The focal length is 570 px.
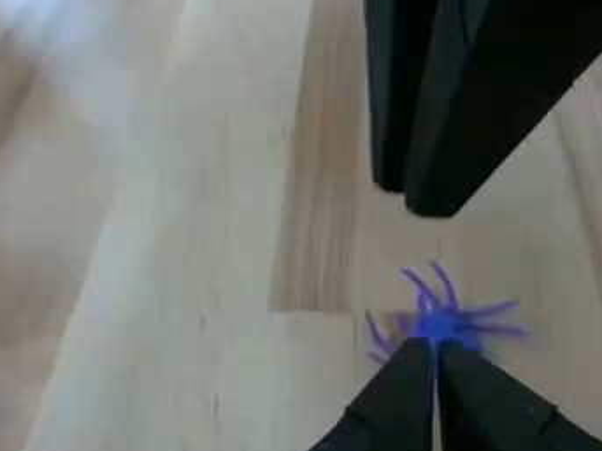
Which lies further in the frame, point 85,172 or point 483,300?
point 85,172

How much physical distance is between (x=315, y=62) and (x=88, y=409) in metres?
0.118

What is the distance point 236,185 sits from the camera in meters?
0.154

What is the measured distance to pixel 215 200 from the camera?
0.495 ft

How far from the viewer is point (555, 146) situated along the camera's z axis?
15.0 cm

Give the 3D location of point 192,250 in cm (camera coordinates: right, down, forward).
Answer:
(-2.6, 0.6, 14.2)

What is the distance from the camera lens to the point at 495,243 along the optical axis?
13.3 cm

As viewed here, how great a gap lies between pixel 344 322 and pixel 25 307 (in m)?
0.073

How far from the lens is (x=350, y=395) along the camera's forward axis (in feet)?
0.375

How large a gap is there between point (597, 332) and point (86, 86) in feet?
0.523

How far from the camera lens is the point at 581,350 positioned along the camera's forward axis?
11.3cm

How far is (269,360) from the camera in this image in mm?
121

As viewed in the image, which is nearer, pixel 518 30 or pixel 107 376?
pixel 518 30

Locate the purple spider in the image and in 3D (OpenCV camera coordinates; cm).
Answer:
[436,323], at (3.0, 2.2, 12.1)

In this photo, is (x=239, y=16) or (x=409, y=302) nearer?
(x=409, y=302)

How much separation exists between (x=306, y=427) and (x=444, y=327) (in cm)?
3.6

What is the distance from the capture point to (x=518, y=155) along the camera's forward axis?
0.489 ft

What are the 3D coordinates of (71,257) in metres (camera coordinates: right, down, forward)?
(-0.054, 0.008, 0.145)
